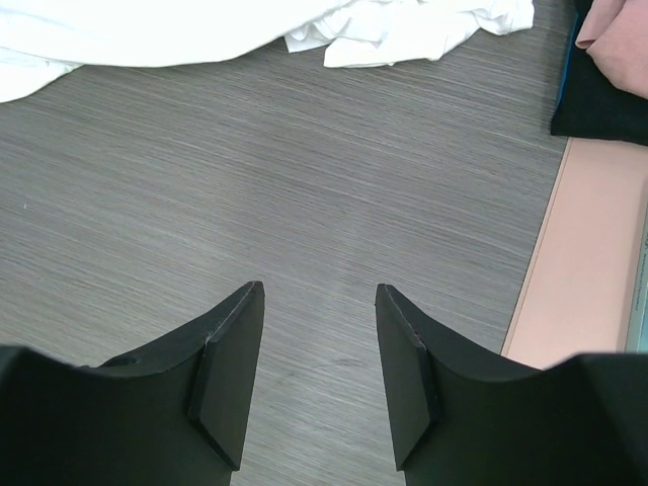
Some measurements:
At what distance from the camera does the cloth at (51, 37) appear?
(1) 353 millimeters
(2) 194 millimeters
(1) 353 millimeters
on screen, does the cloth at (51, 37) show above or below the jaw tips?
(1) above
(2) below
(1) above
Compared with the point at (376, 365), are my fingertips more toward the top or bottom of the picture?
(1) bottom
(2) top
(2) top
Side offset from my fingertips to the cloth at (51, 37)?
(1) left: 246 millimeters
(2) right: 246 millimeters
(1) left: 246 millimeters
